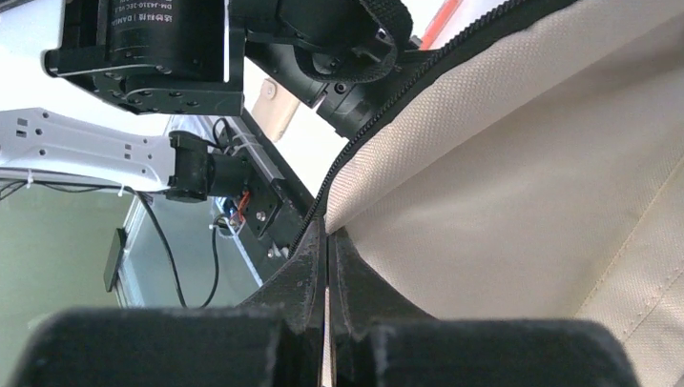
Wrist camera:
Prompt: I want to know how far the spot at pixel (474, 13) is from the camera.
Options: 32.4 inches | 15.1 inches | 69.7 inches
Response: 15.1 inches

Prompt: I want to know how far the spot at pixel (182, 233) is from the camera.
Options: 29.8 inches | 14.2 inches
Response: 29.8 inches

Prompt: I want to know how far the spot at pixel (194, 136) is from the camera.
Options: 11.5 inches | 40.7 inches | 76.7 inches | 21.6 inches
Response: 21.6 inches

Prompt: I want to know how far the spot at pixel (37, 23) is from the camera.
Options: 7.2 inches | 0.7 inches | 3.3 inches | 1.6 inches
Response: 7.2 inches

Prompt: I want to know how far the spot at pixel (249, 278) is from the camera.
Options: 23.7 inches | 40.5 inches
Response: 23.7 inches

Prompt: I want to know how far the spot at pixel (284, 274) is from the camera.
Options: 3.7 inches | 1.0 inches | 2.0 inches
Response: 3.7 inches

